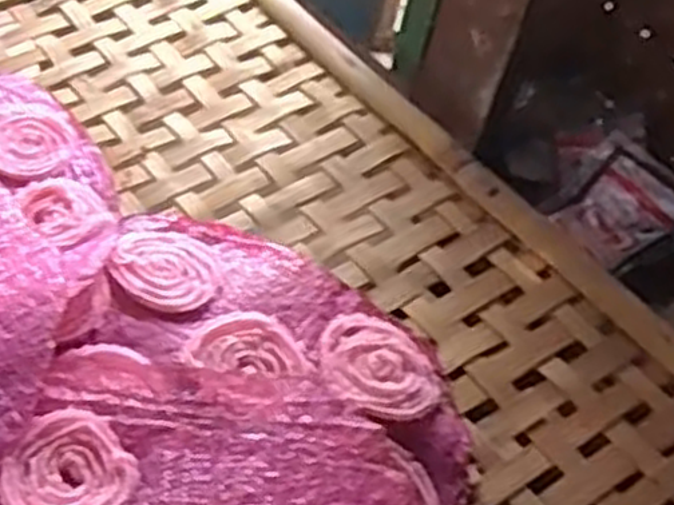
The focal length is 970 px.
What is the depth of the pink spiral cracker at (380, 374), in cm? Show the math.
Edges: (319, 367), (434, 367)
Actual size ~ 7.4 cm
Apparent size = 434 - 319 = 115 px
Depth = focal length * actual size / apparent size = 970 * 7.4 / 115 = 62.4 cm
